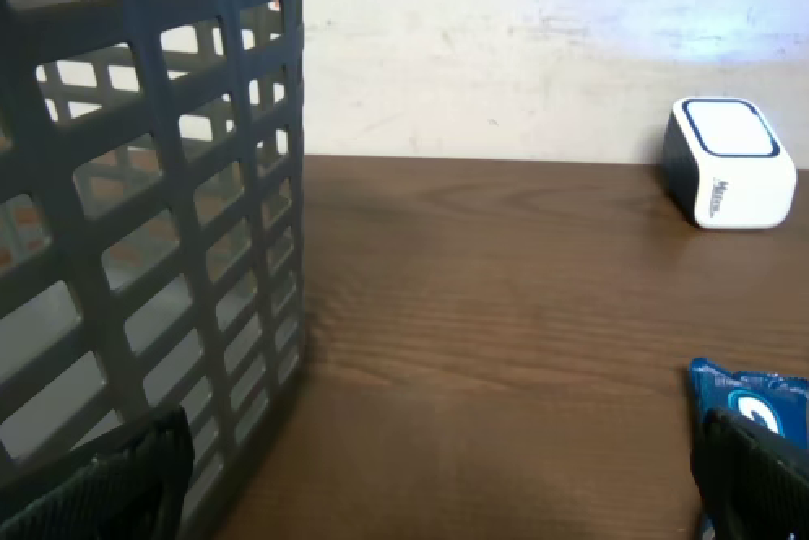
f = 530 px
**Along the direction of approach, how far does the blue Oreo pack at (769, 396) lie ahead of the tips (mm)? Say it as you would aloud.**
one hundred forty-nine millimetres

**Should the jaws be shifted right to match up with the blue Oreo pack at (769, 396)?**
yes

